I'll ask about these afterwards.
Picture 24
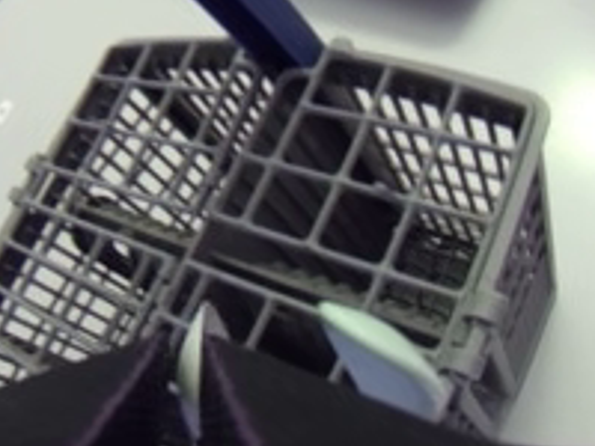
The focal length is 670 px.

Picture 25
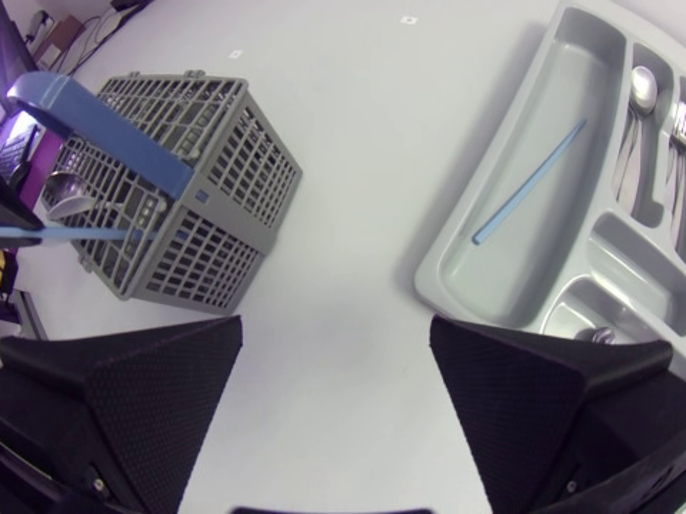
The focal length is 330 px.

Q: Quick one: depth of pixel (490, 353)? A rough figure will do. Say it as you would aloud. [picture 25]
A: Seven centimetres
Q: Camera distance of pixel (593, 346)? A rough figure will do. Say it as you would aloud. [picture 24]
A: Twenty-three centimetres
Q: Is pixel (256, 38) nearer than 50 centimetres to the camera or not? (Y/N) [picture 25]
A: Y
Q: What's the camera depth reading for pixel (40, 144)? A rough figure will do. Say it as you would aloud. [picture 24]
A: Forty-one centimetres
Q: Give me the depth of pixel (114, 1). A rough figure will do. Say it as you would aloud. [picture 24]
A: Forty-four centimetres
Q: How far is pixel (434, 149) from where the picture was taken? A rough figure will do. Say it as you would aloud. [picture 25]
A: Twenty-six centimetres
